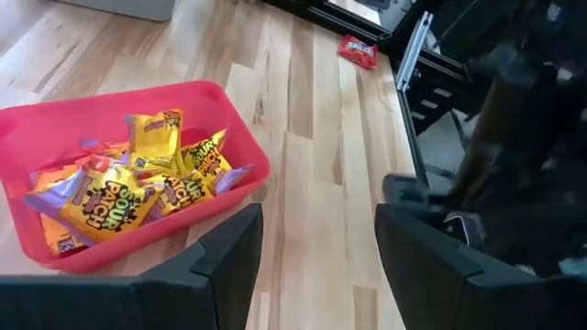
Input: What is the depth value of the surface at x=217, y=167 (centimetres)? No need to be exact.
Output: about 30 cm
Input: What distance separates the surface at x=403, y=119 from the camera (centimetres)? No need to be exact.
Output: about 54 cm
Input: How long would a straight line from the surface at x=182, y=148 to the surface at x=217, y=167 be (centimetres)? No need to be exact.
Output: about 5 cm
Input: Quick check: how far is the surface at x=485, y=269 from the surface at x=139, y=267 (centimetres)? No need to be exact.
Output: about 27 cm
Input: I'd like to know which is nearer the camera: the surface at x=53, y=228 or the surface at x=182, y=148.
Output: the surface at x=53, y=228
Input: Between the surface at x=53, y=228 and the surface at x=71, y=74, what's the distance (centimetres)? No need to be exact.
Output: about 19 cm
